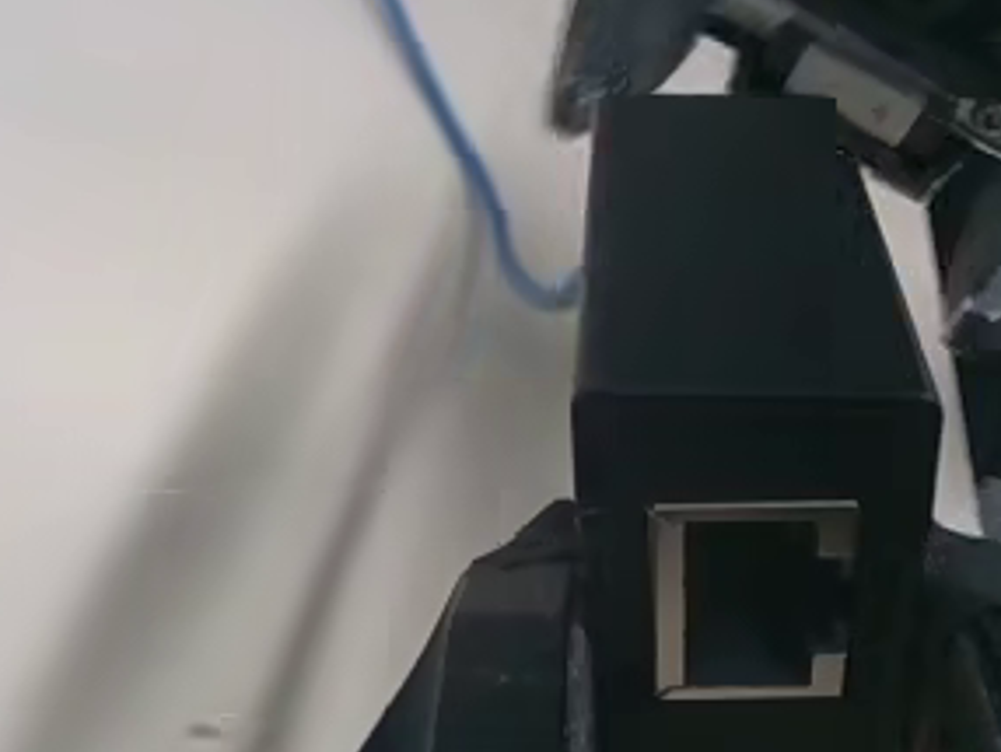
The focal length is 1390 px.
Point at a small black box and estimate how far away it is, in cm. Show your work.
Pixel: (757, 414)
Opposite edges: (586, 577), (918, 577)
Apparent size = 918 - 586 = 332 px
Physical size: about 1.9 cm
Distance from the camera = focal length * physical size / apparent size = 1390 * 1.9 / 332 = 8.0 cm
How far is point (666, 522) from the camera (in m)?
0.079
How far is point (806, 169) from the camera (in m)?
0.104
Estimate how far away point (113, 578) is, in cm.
22.8
